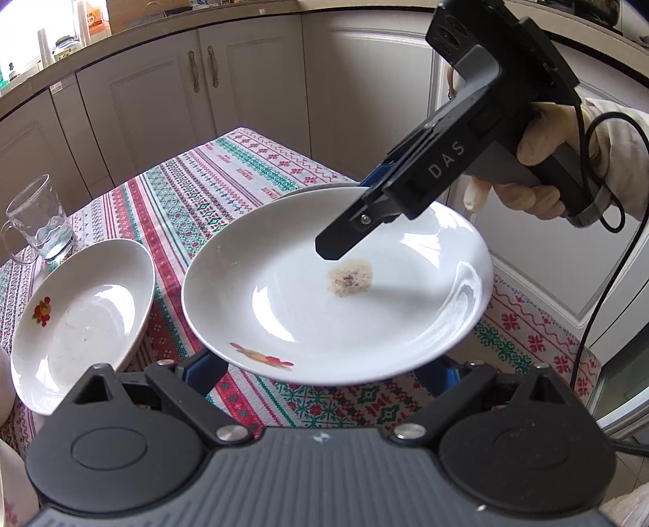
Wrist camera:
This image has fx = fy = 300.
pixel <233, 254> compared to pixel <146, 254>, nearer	pixel <233, 254>
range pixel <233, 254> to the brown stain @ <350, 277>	3 inches
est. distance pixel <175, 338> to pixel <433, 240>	8 inches
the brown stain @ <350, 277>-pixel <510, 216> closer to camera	the brown stain @ <350, 277>
